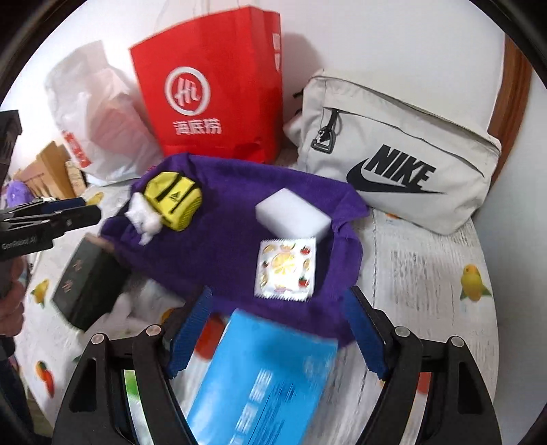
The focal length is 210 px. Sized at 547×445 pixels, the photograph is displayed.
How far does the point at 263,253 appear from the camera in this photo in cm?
23.3

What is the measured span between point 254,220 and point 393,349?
0.780ft

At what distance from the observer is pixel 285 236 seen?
238mm

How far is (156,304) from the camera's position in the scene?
21.3cm

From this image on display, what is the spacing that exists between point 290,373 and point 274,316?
0.236ft

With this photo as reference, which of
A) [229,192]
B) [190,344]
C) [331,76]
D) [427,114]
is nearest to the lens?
[190,344]

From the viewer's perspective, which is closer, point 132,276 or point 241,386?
point 241,386

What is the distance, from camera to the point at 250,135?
28.8 cm

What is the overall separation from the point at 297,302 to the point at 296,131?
0.816ft

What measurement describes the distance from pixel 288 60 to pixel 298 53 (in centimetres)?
2.4

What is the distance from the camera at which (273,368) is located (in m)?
0.126

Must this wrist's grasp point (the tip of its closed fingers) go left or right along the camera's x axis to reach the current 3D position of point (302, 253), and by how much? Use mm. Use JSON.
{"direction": "right", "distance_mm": 24}

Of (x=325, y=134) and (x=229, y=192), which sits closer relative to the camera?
(x=325, y=134)

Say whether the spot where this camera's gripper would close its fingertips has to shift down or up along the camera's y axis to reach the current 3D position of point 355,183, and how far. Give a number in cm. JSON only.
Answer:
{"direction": "up", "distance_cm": 10.4}

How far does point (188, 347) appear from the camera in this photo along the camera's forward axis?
74 millimetres

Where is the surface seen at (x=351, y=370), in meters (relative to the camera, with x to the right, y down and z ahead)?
(0.072, 0.135, 0.166)

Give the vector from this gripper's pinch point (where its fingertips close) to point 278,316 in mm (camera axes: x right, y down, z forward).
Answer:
(0, 45, 63)

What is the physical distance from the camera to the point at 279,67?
0.265 metres

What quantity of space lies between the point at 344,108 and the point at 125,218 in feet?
1.178

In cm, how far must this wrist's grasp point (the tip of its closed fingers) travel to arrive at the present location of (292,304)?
8.7

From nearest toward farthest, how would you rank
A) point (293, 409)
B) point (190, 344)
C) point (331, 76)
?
point (190, 344) → point (293, 409) → point (331, 76)

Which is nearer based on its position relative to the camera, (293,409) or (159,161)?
(293,409)

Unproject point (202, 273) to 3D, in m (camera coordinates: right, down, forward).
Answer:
(-0.088, 0.048, 0.234)

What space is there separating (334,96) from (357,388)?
1.137 feet

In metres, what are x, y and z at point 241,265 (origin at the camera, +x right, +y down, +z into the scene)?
(-0.042, 0.037, 0.240)

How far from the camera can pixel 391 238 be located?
26.0cm

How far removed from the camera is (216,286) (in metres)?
0.224
